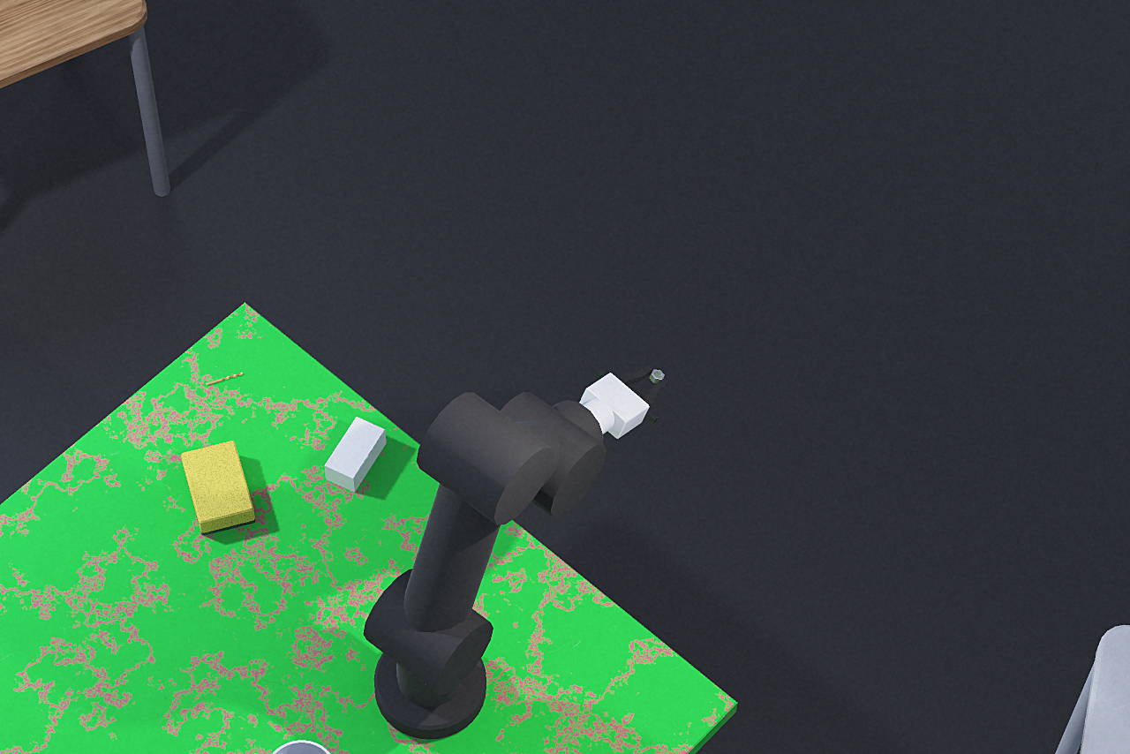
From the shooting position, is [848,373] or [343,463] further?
[848,373]

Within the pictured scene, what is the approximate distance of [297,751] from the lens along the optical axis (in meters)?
3.195

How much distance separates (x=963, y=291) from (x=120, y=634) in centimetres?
170.5

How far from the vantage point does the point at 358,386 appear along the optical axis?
4.301 meters

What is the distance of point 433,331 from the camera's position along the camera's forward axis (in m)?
4.363

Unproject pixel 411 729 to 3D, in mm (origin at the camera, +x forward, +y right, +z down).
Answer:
(3266, -189, 436)

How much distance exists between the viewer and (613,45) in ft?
15.442

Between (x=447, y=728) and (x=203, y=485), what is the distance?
0.470m

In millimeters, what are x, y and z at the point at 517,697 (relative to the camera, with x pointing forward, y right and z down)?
(3322, -59, 402)

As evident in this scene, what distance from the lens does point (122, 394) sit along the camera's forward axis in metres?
4.281

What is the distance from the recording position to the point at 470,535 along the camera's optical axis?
9.953 ft

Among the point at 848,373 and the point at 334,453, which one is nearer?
the point at 334,453

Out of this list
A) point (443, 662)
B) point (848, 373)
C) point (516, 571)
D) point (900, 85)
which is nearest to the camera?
point (443, 662)

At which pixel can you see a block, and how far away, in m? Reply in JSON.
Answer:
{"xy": [355, 454], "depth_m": 3.466}

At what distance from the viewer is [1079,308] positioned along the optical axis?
174.11 inches

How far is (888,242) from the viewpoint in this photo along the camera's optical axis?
4.487 metres

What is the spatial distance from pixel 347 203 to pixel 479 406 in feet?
5.133

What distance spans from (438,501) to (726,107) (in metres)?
1.766
